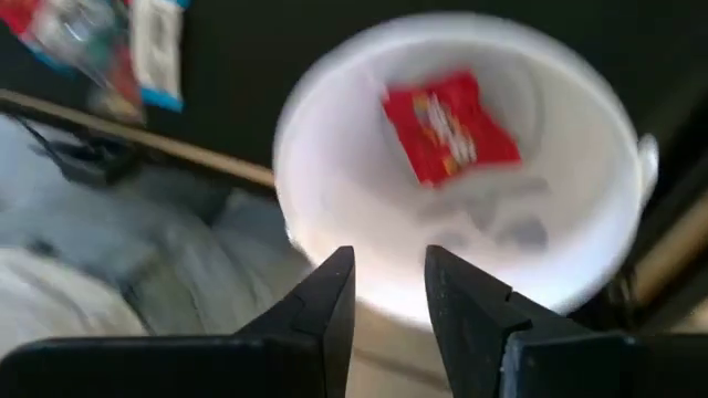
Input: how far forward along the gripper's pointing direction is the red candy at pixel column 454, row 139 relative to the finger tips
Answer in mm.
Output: about 161 mm
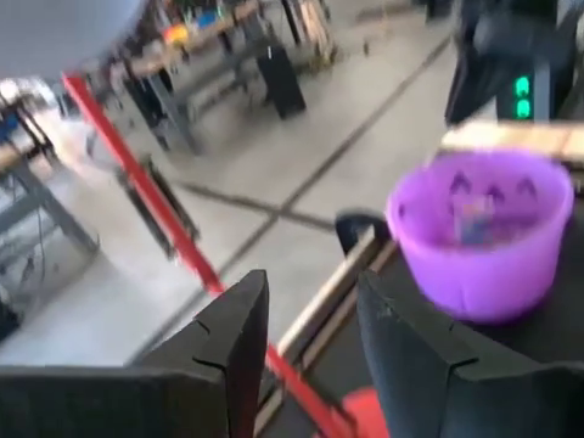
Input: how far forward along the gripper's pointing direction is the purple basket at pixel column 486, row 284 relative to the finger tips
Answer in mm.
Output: about 246 mm
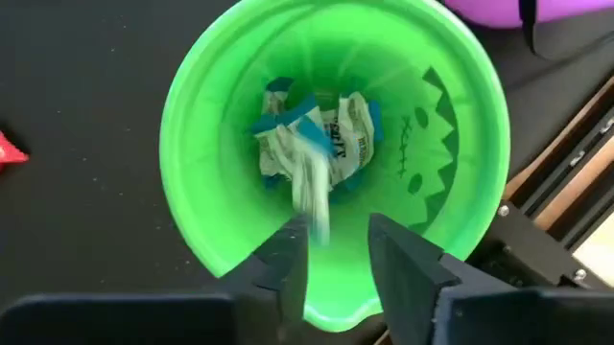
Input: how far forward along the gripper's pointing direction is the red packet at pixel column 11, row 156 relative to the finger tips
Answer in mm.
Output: about 155 mm
